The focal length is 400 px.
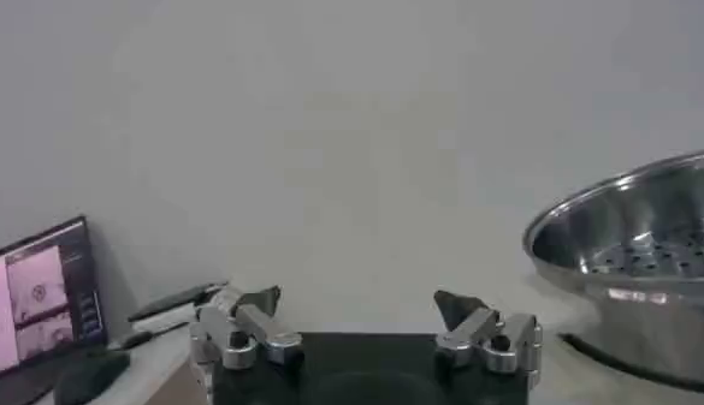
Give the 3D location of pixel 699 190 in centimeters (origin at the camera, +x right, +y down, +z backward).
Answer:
(36.4, -1.3, -42.5)

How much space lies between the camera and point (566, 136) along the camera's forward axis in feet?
2.01

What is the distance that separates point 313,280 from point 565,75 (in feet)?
1.73

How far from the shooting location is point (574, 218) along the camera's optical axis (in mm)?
445

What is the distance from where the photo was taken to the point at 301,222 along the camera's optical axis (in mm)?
715

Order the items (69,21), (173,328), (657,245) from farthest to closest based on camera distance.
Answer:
(69,21), (173,328), (657,245)

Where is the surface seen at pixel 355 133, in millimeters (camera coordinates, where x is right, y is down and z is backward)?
(6, -116, -673)

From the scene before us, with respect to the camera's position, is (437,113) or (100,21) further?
(100,21)

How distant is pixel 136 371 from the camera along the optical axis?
1.735 feet

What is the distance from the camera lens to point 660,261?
1.284 ft

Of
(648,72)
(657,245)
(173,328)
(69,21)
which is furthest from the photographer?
(69,21)

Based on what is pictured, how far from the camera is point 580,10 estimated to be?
57.4 centimetres

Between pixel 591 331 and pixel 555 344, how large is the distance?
69 millimetres

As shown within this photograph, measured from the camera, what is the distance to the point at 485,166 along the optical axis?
0.65m

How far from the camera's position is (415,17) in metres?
0.62

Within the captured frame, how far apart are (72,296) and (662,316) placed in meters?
0.89

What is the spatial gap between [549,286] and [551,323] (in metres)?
0.05

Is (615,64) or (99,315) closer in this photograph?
(615,64)

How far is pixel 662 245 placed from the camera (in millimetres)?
415

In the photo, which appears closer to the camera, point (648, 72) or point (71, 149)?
point (648, 72)

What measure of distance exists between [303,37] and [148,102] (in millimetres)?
318

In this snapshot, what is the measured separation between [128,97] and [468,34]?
61.5 centimetres

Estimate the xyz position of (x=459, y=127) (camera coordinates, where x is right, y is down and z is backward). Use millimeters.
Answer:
(172, -120, -642)
